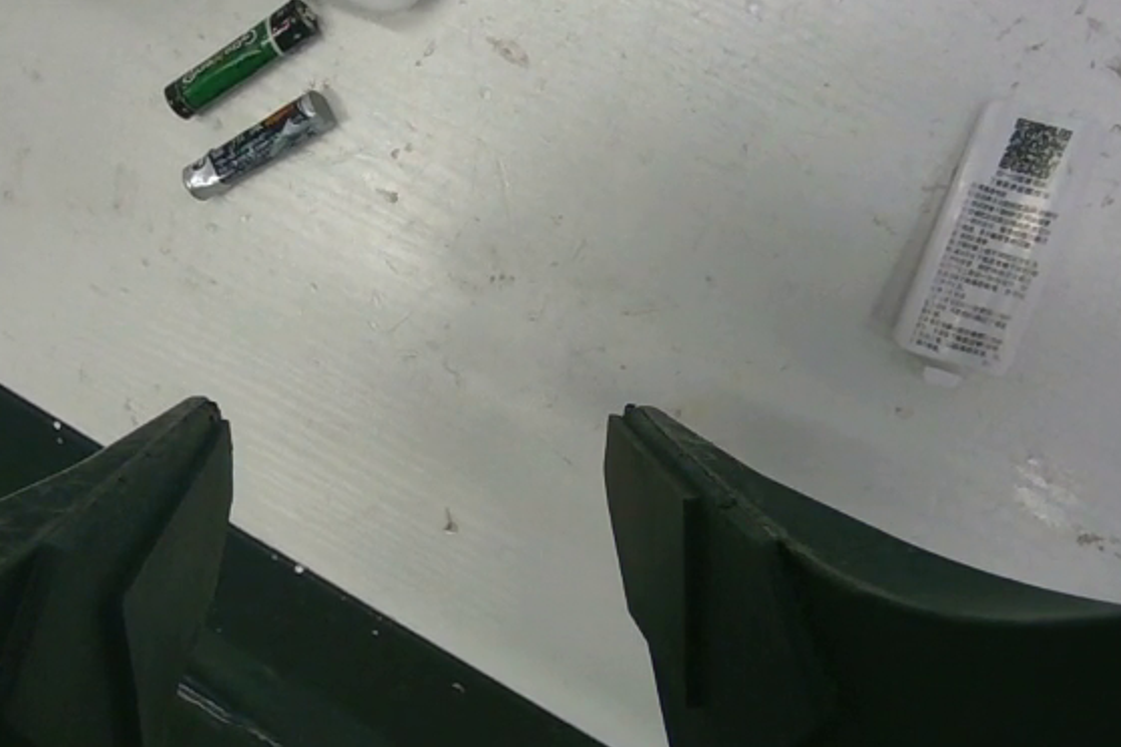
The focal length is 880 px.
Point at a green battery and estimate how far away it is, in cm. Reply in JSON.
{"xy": [288, 27], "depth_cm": 20.8}
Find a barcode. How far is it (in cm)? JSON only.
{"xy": [1033, 153], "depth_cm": 17.9}
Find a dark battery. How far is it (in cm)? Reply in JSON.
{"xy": [300, 119], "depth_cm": 21.2}
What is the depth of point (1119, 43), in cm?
17.2
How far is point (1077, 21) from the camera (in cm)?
17.3
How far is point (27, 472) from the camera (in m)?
0.276
